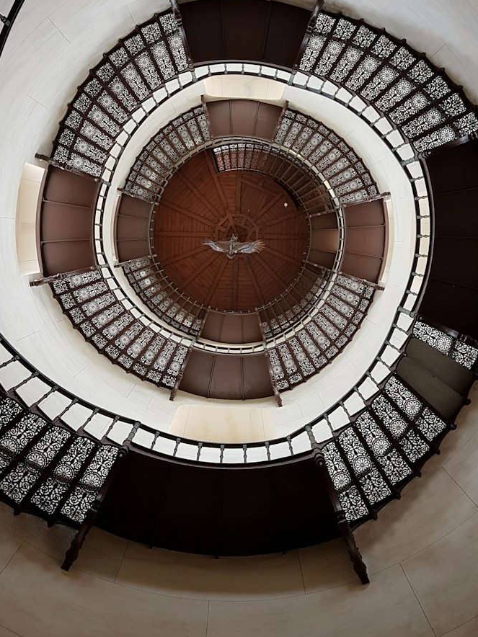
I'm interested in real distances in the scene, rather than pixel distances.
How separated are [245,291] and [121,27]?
8.53m

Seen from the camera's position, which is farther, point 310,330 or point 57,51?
point 310,330

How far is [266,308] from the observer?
14.3m

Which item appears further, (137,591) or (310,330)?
(310,330)

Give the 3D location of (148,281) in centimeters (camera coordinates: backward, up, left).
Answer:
(-1312, 102, 239)

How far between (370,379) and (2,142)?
23.6 ft

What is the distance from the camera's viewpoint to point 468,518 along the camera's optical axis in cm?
750

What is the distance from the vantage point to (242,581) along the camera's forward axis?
765 centimetres

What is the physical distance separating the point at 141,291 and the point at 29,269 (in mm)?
3600

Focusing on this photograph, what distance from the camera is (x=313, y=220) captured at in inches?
552

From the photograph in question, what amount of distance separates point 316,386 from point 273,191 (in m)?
6.03

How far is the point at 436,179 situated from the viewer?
25.6 ft

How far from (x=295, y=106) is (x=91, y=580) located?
31.6 ft

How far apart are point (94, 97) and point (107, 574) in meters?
7.61

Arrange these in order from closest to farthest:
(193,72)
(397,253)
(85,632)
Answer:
(85,632) → (193,72) → (397,253)

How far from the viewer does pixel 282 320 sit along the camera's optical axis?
13796 millimetres

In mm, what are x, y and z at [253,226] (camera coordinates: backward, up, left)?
(-14733, 2782, -424)

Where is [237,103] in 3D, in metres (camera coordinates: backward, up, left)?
(-11.13, 5.02, 0.04)

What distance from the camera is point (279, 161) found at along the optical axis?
13.3m

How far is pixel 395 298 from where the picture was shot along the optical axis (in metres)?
10.1

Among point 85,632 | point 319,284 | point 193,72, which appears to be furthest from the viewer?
point 319,284

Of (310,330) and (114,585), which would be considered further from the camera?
(310,330)

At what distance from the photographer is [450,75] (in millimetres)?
7329
